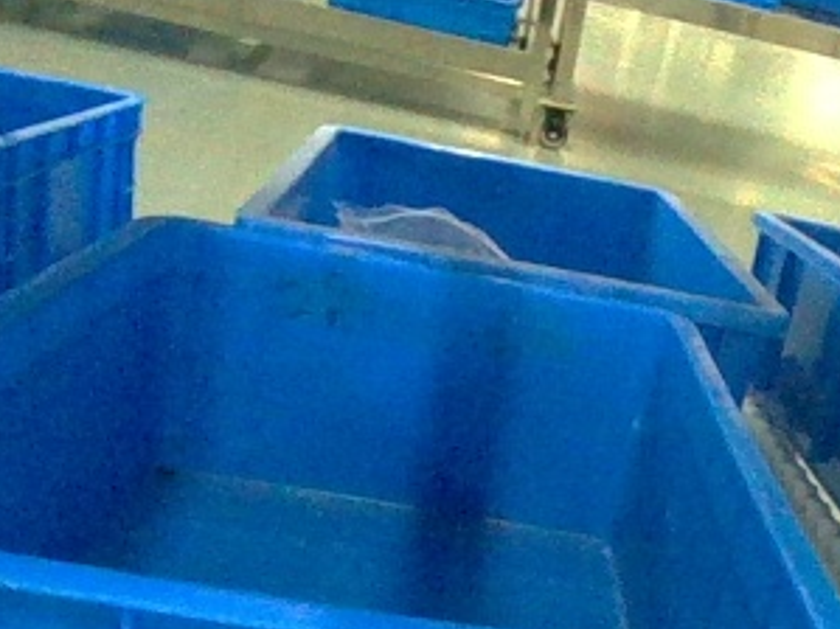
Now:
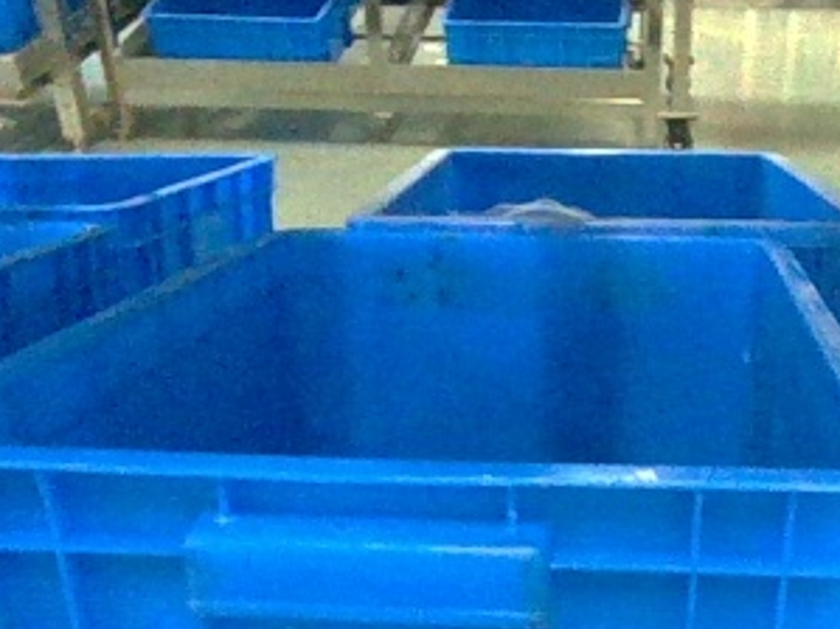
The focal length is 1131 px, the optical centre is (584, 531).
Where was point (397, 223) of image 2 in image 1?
[293, 229]
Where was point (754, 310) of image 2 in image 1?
[650, 380]
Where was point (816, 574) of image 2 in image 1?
out of view
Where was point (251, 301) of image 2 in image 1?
[123, 296]
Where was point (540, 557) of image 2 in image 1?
out of view
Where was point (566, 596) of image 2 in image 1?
out of view
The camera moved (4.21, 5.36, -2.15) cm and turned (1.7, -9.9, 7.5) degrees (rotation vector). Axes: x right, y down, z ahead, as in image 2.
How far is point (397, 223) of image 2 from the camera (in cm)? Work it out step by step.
Match in image 1: (293, 229)
Lens distortion: small
Corrected for the turn = (293, 229) rotated by (-1.7, 9.9, -7.5) degrees = (462, 300)
Parallax in y = 300 - 223 = 77 px
Pixels from centre = 300 - 531 = -231 px
Depth = (focal length * move down - pixels from centre * move ahead) / parallax = (1131 * 5.36 - (-231) * (-2.15)) / 77 = (6062.16 - 496.65) / 77 = 5565.51 / 77 = 72.3 cm
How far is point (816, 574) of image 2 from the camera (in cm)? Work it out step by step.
Match in image 1: out of view, so can't triangulate
Depth by eye: about 31.9 cm
